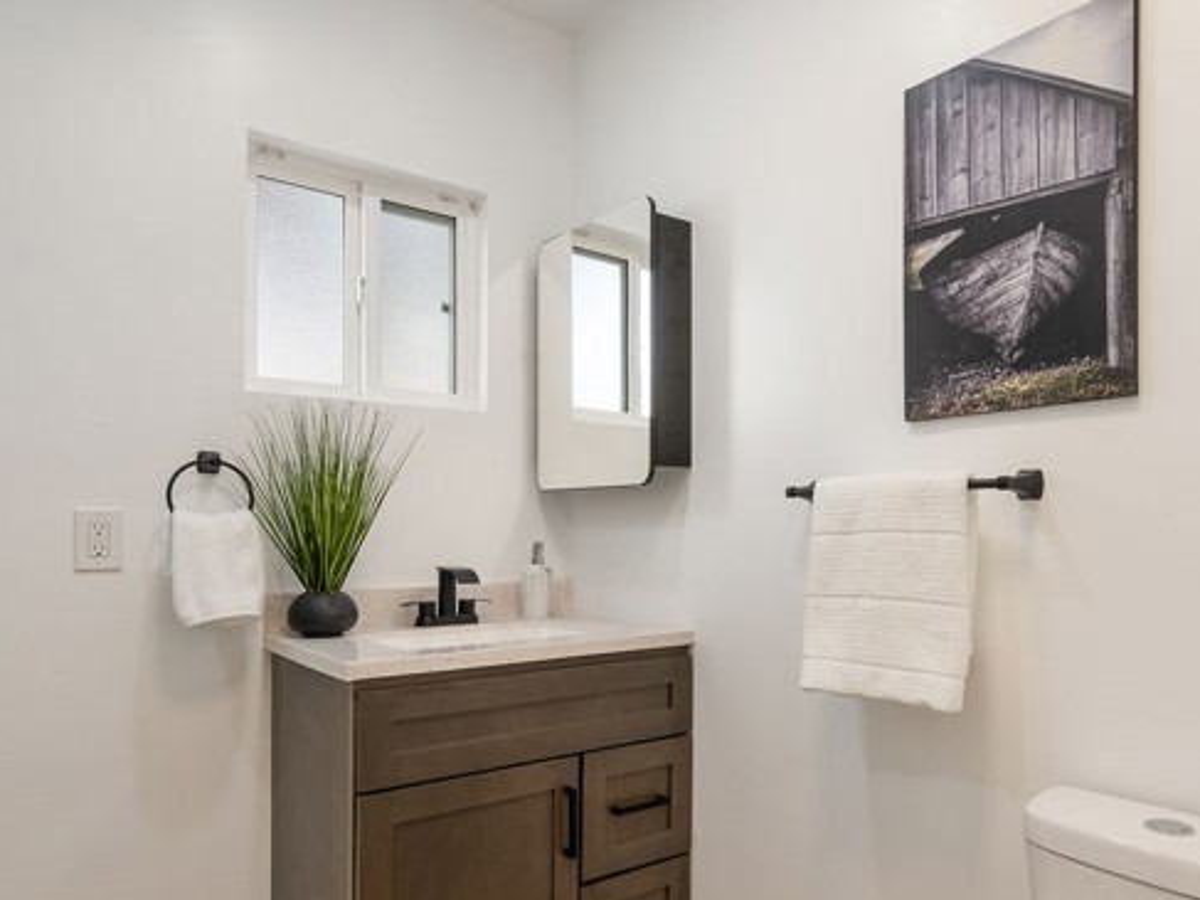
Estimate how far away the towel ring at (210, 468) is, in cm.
178.0
